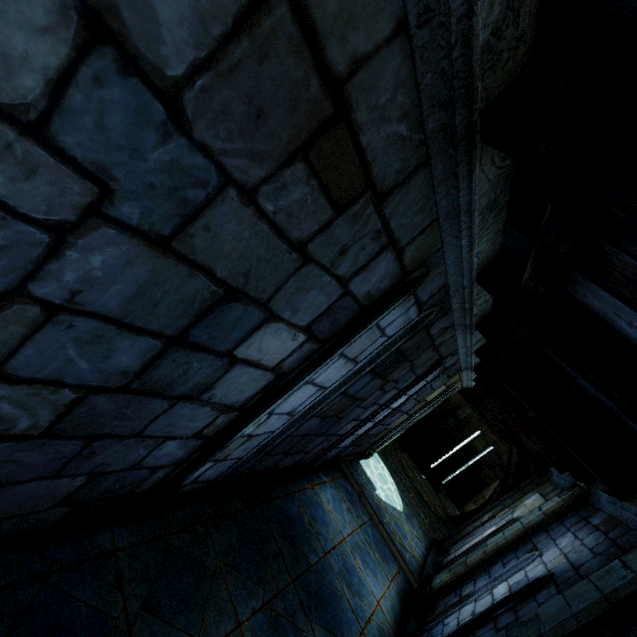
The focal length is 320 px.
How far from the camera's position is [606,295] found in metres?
2.19

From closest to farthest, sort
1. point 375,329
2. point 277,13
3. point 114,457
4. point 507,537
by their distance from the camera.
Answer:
point 277,13
point 114,457
point 375,329
point 507,537

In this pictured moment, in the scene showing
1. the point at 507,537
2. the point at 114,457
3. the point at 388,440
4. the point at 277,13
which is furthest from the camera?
the point at 388,440

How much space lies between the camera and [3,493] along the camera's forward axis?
1969 mm

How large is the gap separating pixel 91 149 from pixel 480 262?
294 centimetres

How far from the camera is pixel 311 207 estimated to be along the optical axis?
1617mm

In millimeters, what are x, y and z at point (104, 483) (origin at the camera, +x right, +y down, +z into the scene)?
(-1707, 1311, 2535)

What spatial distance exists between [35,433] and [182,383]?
770 millimetres

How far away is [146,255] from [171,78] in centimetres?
66

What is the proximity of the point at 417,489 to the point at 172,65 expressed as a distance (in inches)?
583

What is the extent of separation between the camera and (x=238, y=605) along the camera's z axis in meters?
3.42

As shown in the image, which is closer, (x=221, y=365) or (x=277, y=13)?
(x=277, y=13)

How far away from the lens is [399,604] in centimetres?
597

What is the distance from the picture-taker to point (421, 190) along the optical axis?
1.98 m

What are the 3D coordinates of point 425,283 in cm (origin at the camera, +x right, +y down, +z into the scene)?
(101, -33, 301)

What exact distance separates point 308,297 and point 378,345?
165 cm

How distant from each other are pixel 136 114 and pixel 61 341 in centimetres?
103

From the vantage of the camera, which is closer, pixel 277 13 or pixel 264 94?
pixel 277 13

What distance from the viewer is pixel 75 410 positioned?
1.77 metres

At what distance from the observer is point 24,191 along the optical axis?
3.21ft

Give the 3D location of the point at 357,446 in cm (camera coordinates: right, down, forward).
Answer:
(97, 316, 787)

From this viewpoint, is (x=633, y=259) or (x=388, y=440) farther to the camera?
(x=388, y=440)

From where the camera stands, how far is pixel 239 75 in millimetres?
1047
